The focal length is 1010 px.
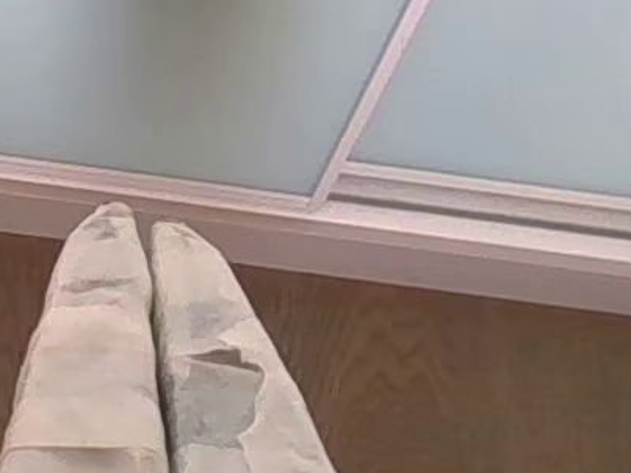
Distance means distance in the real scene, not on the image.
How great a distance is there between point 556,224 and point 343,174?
189 millimetres

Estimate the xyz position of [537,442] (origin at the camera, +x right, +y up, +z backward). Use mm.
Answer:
(179, -175, -912)

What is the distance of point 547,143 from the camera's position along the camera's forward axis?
0.80 metres

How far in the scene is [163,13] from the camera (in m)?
0.67

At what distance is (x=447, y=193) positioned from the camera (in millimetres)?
853

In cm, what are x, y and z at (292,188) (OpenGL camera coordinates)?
(-2.3, 3.8, -84.1)

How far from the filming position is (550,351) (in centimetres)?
96.7

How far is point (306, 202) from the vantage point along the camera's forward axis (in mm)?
856

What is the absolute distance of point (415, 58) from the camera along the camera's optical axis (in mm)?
719

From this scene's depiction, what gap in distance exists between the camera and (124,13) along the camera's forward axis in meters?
0.66

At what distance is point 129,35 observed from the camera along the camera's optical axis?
2.239 ft

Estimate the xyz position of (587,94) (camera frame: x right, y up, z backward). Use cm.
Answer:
(17.5, 9.4, -75.8)

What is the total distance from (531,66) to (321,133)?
5.81 inches

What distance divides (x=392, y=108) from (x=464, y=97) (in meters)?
0.05

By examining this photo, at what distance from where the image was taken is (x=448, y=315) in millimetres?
955
